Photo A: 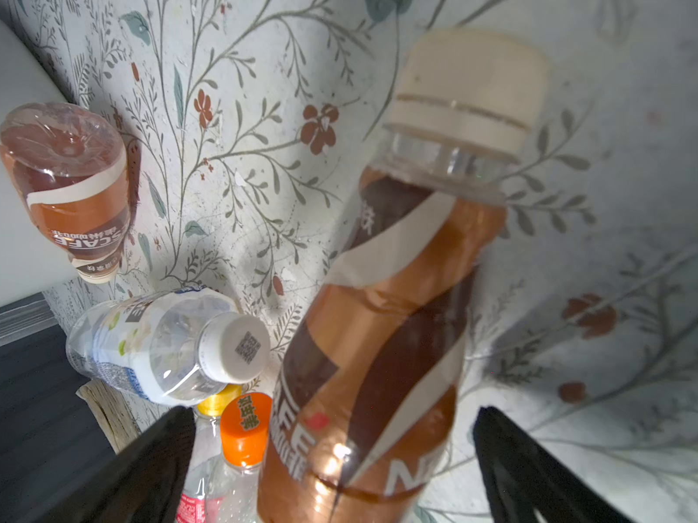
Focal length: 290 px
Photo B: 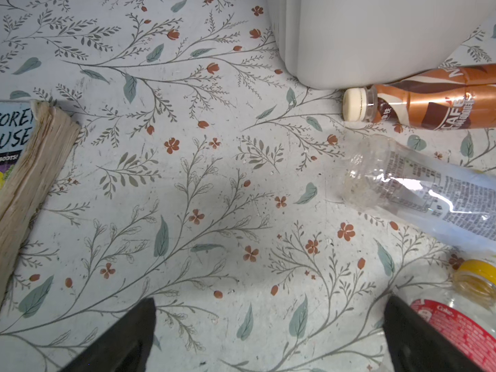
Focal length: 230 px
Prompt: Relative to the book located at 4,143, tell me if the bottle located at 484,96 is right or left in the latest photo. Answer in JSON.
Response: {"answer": "right"}

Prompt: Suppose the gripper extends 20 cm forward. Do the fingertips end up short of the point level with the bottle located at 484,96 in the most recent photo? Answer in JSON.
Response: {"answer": false}

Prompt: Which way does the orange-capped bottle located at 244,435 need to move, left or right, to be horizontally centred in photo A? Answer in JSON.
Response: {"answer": "right"}

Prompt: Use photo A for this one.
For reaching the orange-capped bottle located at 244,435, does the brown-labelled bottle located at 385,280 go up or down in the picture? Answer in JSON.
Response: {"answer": "down"}

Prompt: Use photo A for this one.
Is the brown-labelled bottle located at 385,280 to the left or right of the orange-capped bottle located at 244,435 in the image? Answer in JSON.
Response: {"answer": "right"}

